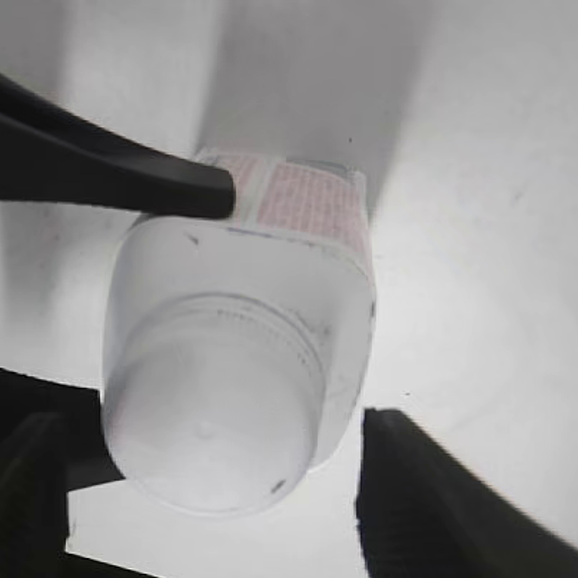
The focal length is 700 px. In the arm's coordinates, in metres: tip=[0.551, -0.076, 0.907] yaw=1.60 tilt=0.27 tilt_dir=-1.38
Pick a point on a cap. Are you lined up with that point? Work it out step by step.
Cap: pixel (211, 431)
Spot straight below the gripper: (214, 462)
Offset right in the image: about -0.001 m
Offset up in the image: about 0.007 m
Image right, in the arm's axes = (cos(yaw), sin(yaw)) = (cos(1.60), sin(1.60)) = (-0.029, 1.000)
Image up, in the arm's axes = (-sin(yaw), cos(yaw)) = (-1.000, -0.029)
Move = offset right * image right + offset up * image up = -0.001 * (-0.029, 1.000) + 0.007 * (-1.000, -0.029) = (-0.007, -0.001) m
New position = tip + move = (0.551, -0.076) + (-0.007, -0.001) = (0.544, -0.077) m
Distance to move = sqrt((-0.007)^2 + (-0.001)^2) = 0.007 m
Lined up (within 0.02 m)? 0.007 < 0.02, so yes
